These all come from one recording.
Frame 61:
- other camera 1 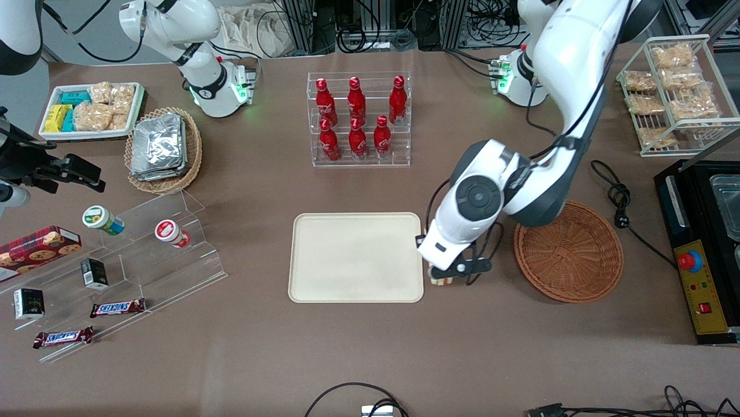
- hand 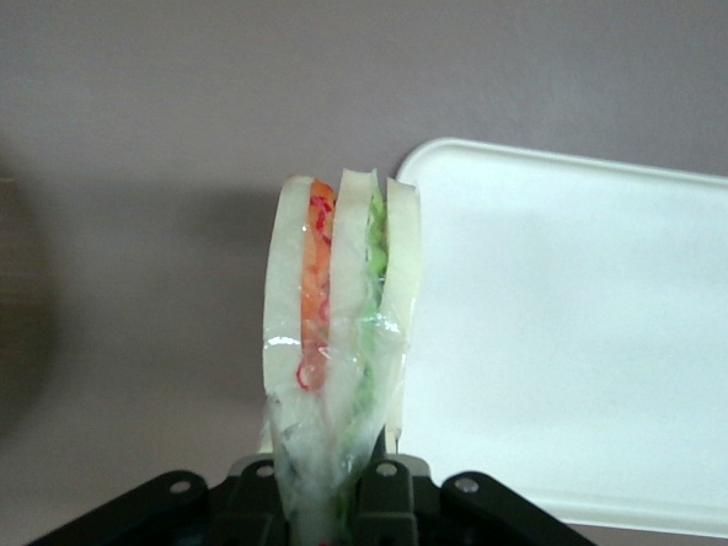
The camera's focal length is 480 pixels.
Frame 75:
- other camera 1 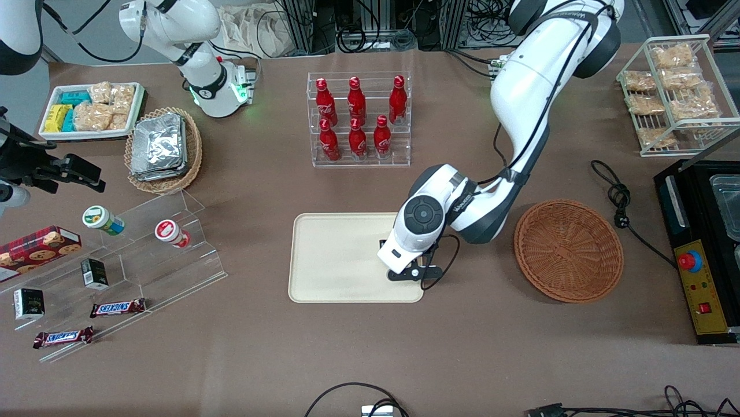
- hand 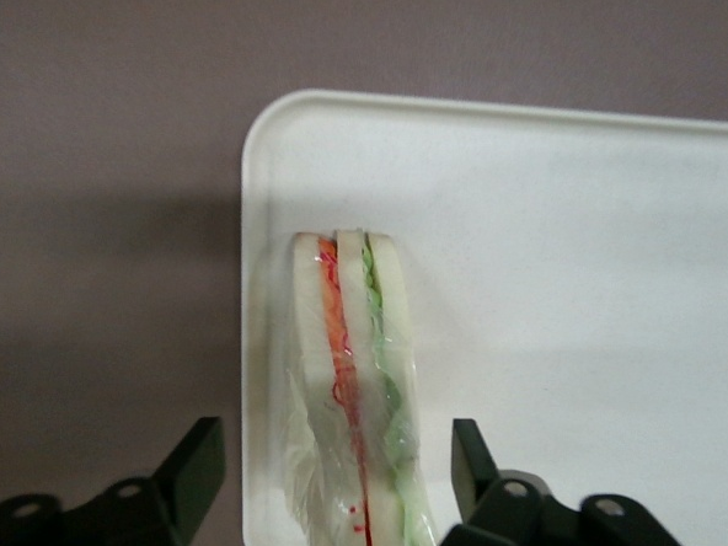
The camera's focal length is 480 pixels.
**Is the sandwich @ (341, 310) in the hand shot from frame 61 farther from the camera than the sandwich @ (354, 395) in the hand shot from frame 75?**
no

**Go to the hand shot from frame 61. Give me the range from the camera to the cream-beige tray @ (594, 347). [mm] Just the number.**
340

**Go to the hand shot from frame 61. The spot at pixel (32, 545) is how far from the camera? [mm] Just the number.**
92

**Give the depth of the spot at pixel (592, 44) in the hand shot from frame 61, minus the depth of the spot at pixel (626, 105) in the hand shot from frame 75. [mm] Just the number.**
66

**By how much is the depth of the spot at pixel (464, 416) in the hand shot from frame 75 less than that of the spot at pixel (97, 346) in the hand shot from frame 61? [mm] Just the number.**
71

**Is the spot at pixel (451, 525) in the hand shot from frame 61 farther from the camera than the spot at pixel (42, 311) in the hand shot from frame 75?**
no

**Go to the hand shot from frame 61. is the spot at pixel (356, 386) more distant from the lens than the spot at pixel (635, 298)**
no

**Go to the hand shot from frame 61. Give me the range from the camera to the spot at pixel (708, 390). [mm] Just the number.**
349

